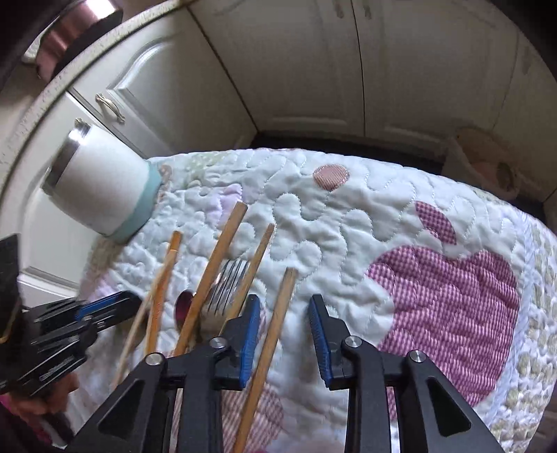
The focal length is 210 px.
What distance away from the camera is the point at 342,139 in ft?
2.478

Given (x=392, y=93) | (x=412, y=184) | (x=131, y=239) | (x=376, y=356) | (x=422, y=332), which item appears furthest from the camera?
(x=392, y=93)

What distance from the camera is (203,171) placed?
0.620 ft

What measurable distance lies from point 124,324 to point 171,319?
74 mm

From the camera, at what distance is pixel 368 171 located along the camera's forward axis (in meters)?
0.138

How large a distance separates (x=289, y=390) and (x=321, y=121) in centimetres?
82.8

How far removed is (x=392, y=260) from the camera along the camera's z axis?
0.118m

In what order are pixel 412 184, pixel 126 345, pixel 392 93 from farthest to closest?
1. pixel 392 93
2. pixel 126 345
3. pixel 412 184

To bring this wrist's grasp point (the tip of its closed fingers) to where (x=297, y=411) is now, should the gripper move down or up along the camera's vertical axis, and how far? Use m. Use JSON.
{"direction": "down", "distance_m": 0.064}

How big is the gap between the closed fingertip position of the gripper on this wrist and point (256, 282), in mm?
24

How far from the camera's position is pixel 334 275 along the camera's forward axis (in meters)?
0.127

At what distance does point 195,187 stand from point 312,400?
7.73 inches

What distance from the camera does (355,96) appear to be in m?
0.534

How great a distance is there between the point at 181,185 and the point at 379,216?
0.184 metres

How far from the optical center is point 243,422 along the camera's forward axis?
0.351 ft

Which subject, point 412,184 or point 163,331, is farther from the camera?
point 163,331

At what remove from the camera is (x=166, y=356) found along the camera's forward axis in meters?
0.139

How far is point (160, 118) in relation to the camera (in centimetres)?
43.2

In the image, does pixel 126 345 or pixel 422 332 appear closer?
pixel 422 332

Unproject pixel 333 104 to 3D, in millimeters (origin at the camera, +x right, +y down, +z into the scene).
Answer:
(182, -489, 604)

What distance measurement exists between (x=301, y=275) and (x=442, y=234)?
0.097m

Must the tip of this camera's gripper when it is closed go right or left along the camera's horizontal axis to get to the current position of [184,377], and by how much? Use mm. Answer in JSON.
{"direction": "left", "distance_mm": 35}

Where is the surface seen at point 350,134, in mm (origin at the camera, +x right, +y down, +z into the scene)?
(268, -433, 710)

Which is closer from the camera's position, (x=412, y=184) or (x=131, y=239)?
(x=412, y=184)

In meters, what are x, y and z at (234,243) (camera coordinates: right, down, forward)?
(-0.033, -0.003, 0.154)

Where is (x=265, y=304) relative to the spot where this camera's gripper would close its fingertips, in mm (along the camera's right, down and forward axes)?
(-10, 0, 5)

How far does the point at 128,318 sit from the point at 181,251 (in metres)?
0.079
